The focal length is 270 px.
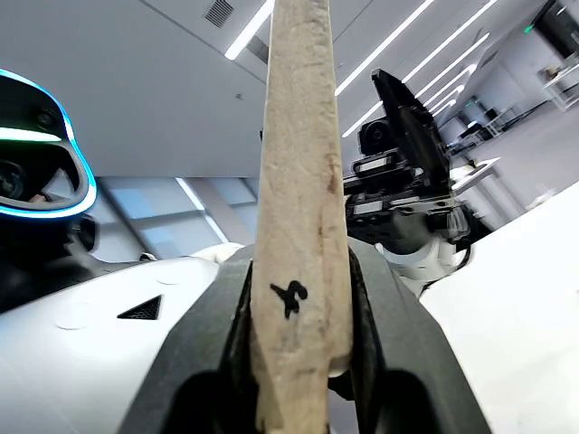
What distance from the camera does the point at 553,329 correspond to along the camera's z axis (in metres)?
0.330

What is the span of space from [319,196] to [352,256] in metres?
0.019

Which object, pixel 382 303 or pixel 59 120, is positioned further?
pixel 59 120

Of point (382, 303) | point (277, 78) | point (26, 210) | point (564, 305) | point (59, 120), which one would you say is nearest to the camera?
point (382, 303)

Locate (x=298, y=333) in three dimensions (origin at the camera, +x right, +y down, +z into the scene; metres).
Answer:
(0.000, 0.023, 0.061)

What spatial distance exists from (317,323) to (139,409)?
0.122ft

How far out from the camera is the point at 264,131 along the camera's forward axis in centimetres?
8.4

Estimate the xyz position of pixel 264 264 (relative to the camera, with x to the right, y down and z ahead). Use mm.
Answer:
(-9, 8, 66)

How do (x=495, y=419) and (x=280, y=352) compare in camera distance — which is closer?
(x=280, y=352)

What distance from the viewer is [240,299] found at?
64 mm

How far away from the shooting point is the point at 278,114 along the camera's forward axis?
0.282 ft

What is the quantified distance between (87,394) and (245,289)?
0.151 meters

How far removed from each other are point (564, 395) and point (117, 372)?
0.376 m

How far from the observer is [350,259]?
7.6 centimetres

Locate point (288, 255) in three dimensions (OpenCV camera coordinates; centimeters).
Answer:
(-0.3, 0.6, 6.7)

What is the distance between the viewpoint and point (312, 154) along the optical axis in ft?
0.261

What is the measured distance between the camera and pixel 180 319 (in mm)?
60

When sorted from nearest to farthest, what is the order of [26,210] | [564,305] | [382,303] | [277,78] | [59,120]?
[382,303], [277,78], [26,210], [59,120], [564,305]

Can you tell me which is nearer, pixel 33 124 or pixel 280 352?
pixel 280 352

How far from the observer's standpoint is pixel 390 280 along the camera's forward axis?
6.7 centimetres

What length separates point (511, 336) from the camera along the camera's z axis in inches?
14.53

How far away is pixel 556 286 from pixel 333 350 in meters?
0.491

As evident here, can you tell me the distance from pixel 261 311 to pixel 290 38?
0.095 metres
